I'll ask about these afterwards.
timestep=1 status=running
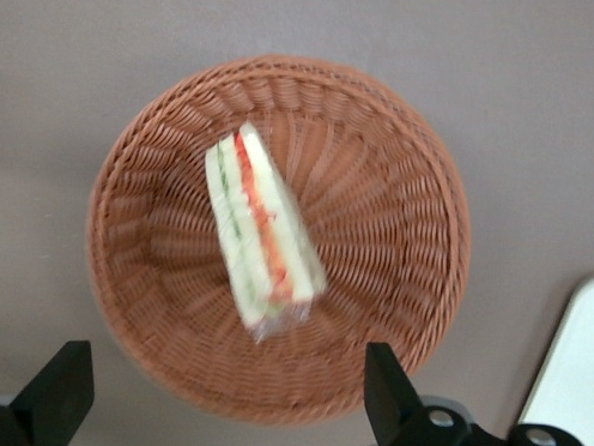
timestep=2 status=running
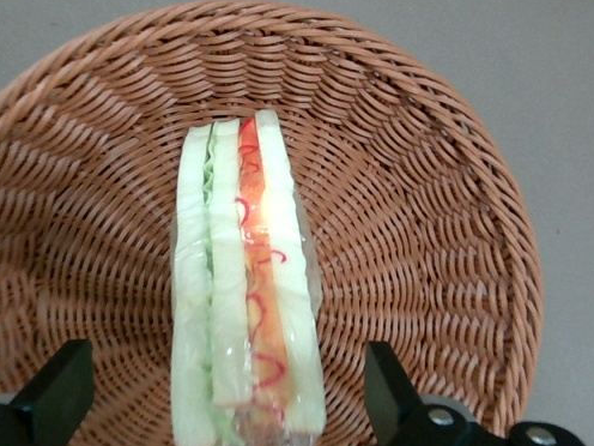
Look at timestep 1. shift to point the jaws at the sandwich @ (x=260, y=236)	right by 0.3 in, then up by 0.2 in
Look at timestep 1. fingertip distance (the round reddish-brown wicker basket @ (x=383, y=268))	10.2 in
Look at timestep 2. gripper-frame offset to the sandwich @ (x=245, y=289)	right by 0.2 in, then up by 0.8 in, then forward by 0.2 in
